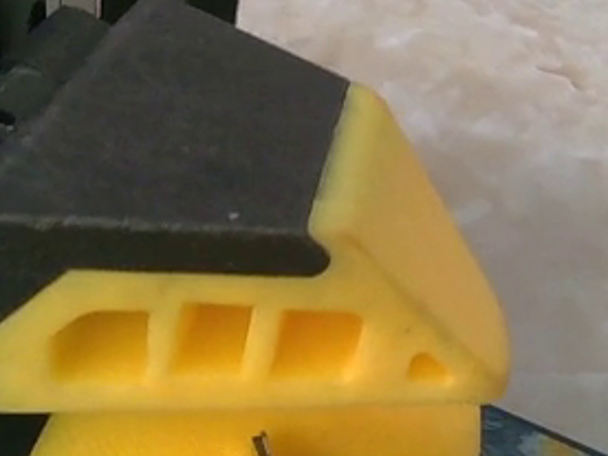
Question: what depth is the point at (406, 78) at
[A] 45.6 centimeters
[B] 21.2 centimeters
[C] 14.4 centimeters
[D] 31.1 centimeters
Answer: A

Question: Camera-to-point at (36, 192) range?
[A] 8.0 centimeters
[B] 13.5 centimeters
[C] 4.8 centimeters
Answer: A

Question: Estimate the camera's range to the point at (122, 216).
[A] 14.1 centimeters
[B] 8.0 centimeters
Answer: B

